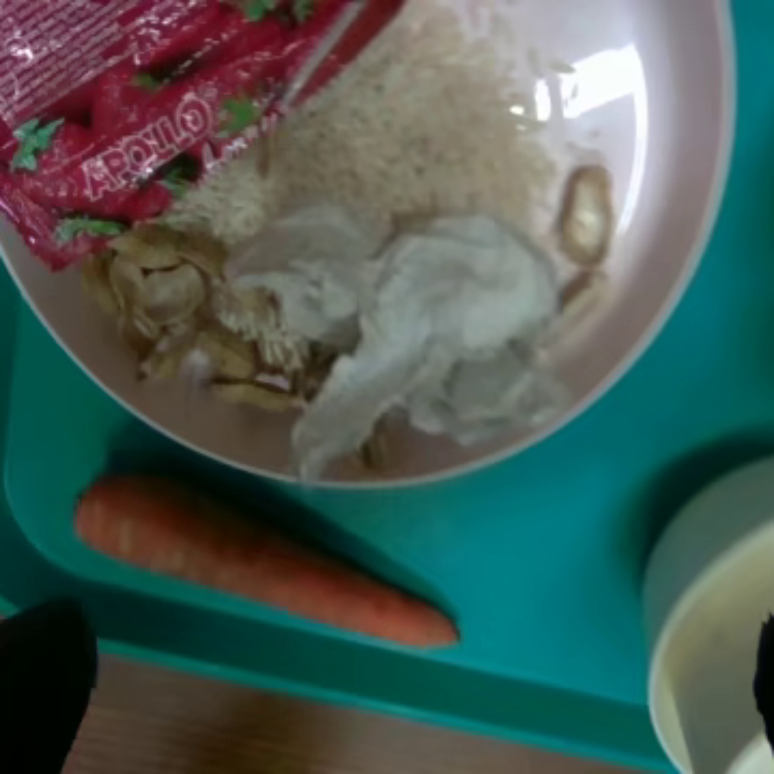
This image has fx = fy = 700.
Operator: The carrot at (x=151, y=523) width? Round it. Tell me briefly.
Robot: Just about 2cm.
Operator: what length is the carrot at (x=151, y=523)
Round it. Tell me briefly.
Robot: Approximately 12cm.
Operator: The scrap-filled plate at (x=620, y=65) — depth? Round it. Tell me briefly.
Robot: Its depth is about 18cm.
